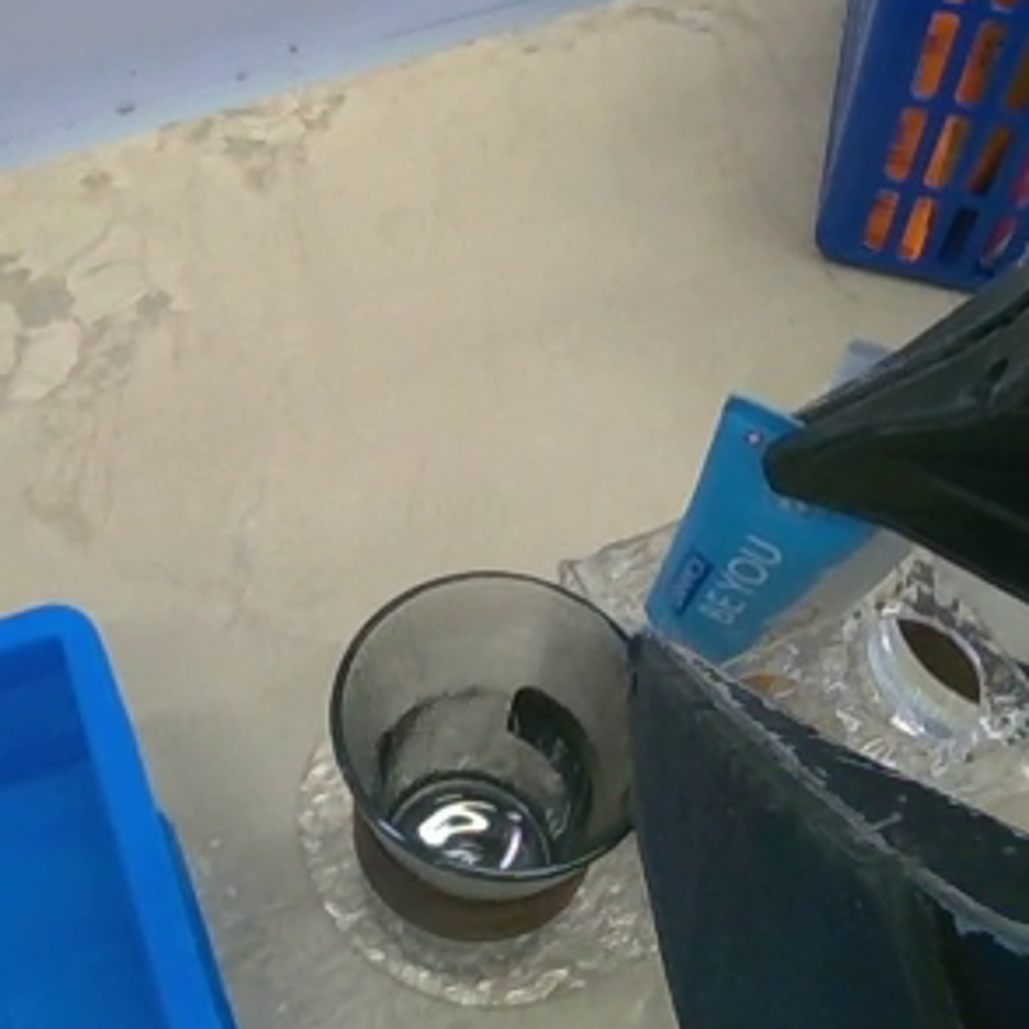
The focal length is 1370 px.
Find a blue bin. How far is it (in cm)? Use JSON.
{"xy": [988, 71], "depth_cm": 47.6}
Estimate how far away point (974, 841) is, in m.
0.089
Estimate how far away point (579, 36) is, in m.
0.671
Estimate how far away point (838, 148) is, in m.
0.532
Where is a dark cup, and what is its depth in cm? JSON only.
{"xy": [484, 691], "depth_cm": 38.7}
